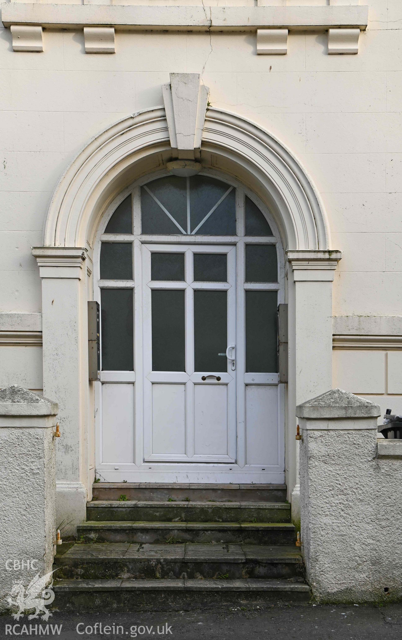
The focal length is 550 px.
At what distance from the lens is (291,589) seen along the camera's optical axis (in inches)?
159

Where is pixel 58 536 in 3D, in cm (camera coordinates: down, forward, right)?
(170, 434, -112)

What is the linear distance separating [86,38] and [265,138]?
6.29 feet

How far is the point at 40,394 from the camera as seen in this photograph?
5.09 metres

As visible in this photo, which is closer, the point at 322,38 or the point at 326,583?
the point at 326,583

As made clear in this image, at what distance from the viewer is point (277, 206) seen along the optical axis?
5188 millimetres

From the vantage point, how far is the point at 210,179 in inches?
221

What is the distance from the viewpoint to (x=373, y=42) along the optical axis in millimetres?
5207

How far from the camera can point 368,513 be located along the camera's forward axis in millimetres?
3916

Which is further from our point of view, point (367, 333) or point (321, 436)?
point (367, 333)

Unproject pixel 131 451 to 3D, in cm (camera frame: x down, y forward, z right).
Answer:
(129, 539, -68)

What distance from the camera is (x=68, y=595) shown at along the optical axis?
406cm

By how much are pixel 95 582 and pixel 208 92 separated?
14.2 feet

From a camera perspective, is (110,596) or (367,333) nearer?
(110,596)

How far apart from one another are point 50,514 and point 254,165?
3.47m

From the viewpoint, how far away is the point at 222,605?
3.97 metres

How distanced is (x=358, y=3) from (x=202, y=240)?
266 centimetres

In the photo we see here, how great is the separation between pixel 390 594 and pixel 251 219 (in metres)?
3.49

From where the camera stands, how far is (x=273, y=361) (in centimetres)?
546

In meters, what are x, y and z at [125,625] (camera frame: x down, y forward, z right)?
(2.08, 3.74, -0.51)

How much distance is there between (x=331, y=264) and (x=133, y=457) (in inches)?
104
